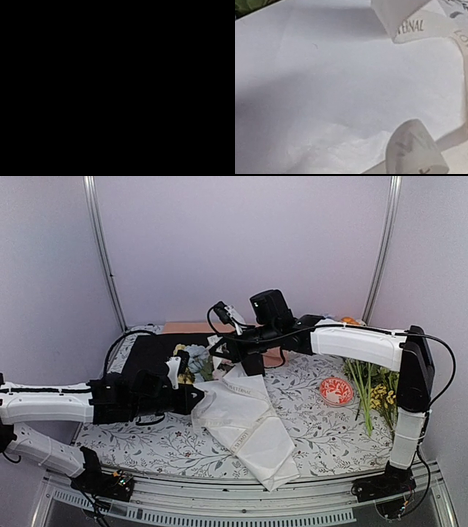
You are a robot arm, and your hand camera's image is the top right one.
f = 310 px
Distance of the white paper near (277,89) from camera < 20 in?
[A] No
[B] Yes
[B] Yes
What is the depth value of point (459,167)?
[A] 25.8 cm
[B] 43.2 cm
[A] 25.8 cm
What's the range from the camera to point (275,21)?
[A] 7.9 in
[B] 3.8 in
[A] 7.9 in
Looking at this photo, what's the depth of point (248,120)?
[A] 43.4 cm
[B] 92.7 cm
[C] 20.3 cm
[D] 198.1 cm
[C] 20.3 cm
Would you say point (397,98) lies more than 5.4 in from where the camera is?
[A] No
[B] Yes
[B] Yes
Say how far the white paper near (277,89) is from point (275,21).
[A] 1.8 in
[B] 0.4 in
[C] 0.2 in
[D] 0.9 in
[A] 1.8 in
